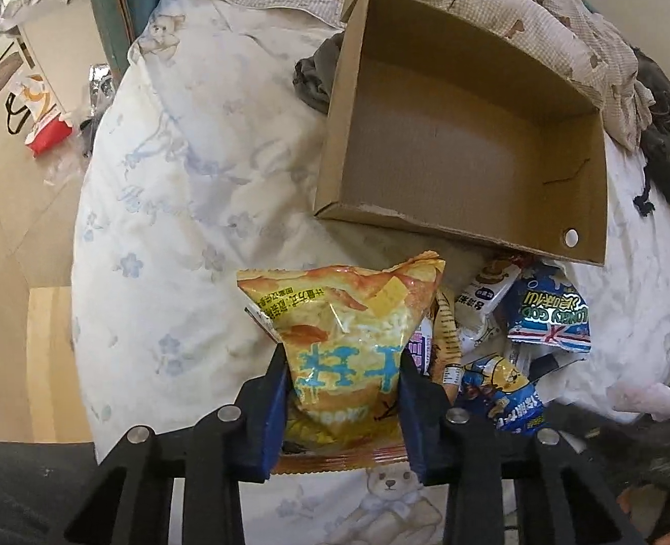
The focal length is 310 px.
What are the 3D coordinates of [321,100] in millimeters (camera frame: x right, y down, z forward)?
(-15, -179, 290)

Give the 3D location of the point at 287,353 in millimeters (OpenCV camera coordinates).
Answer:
(-16, 26, 98)

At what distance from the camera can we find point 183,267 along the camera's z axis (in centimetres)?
22.7

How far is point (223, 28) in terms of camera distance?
1.067 ft

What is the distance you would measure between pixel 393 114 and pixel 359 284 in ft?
0.757

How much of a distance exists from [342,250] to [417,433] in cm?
19.9

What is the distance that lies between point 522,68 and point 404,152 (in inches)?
6.02

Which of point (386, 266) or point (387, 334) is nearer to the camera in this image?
point (387, 334)

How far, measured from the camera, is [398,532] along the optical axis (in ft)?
0.626

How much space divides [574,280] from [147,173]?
0.481 m

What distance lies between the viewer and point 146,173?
0.799ft

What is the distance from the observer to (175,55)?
0.295 m

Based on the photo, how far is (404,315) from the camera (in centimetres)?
10.5

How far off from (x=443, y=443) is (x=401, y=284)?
6.2 cm

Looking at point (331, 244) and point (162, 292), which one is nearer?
point (162, 292)

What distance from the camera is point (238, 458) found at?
62 millimetres

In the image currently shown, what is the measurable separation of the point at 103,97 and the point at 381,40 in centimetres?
70.6

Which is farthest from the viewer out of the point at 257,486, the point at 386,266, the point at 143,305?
the point at 386,266

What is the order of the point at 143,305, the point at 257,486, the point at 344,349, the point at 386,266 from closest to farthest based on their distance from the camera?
the point at 344,349 → the point at 257,486 → the point at 143,305 → the point at 386,266

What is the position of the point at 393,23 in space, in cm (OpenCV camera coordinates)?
(4.7, -20.9, 19.7)

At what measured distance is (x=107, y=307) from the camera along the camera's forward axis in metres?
0.205

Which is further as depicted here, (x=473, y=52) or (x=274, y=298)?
(x=473, y=52)

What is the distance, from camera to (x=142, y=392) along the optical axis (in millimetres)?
191
